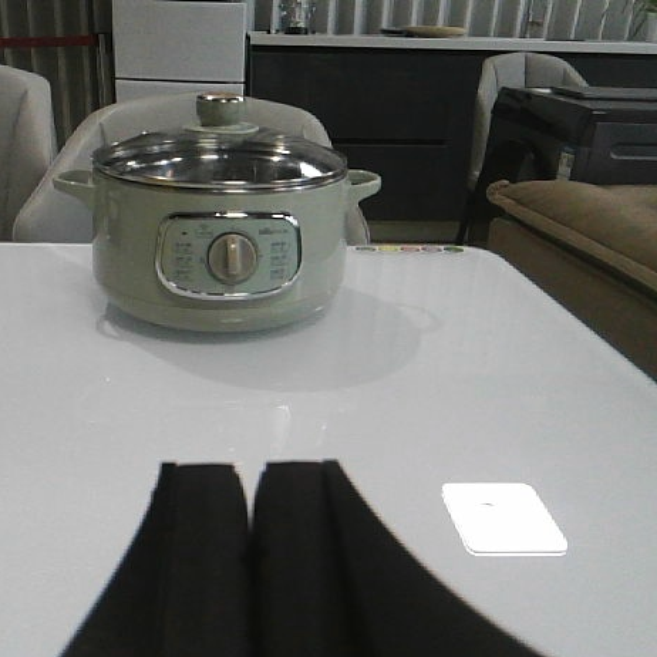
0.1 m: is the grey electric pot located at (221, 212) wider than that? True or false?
true

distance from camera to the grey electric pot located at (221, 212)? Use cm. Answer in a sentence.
Along the camera's viewing axis, the grey electric pot located at (221, 212) is 55.7 cm out.

